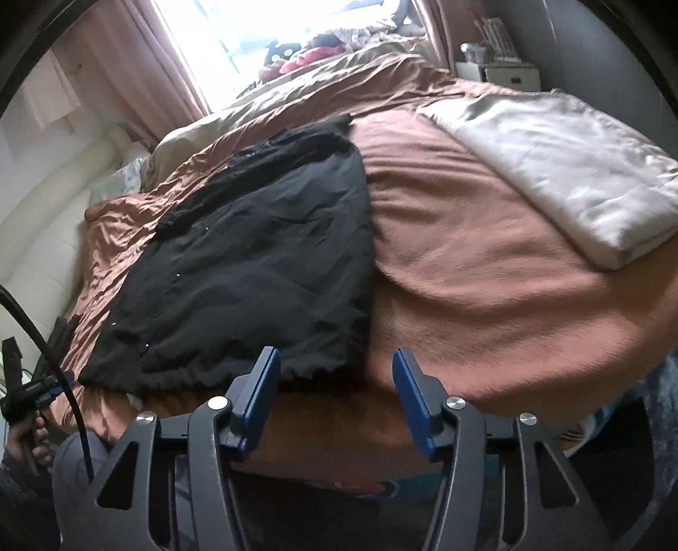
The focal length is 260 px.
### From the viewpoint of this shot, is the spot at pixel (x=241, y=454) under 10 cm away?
Yes

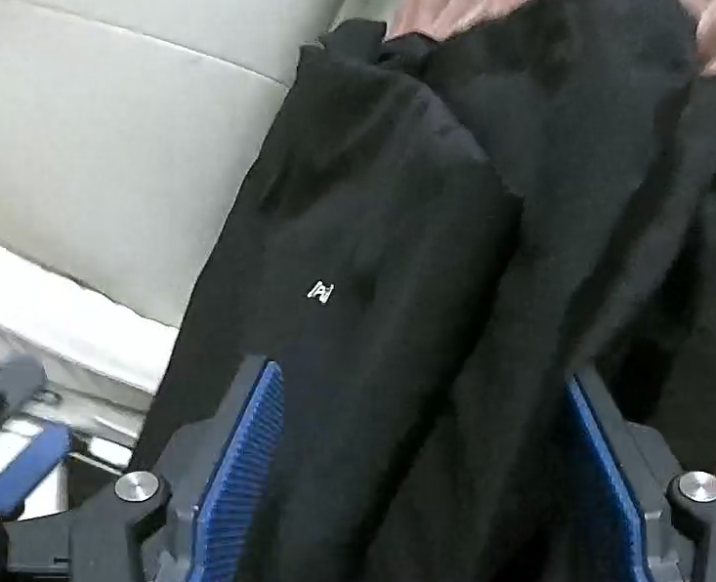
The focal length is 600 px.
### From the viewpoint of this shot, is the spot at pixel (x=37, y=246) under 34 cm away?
No

